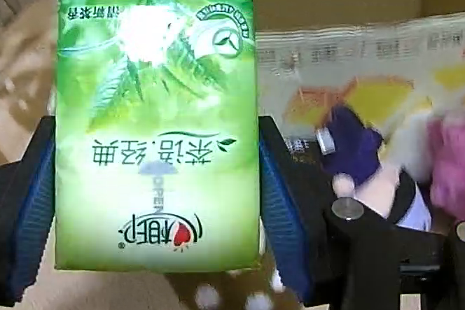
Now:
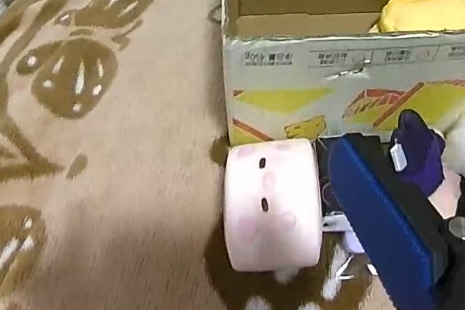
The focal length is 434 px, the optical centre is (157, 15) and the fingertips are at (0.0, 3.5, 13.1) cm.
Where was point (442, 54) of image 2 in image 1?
[370, 51]
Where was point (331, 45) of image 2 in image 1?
[259, 44]
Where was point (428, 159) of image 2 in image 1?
[361, 149]
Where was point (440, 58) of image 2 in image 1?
[367, 55]
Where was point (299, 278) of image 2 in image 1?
[247, 271]
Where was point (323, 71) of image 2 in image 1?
[257, 71]
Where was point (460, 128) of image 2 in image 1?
[402, 126]
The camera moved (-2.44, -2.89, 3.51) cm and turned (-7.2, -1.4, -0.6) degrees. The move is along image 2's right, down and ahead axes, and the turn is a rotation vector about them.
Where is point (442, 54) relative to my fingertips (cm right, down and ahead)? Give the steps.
Same point in image 1: (370, 51)
Lens distortion: too large to triangulate
Depth ≈ 20.6 cm
Right of the camera ≈ 16.2 cm
Down from the camera ≈ 2.2 cm
Offset = (right, down, depth) − fingertips = (16.2, 2.2, 20.6) − (0.0, 3.5, 13.1) = (16.2, -1.3, 7.5) cm
Between the fingers? no
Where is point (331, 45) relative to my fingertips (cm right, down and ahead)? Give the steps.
Same point in image 1: (259, 44)
Lens distortion: too large to triangulate
Depth ≈ 21.2 cm
Right of the camera ≈ 9.1 cm
Down from the camera ≈ 1.6 cm
Offset = (right, down, depth) − fingertips = (9.1, 1.6, 21.2) − (0.0, 3.5, 13.1) = (9.1, -1.9, 8.1) cm
Between the fingers? no
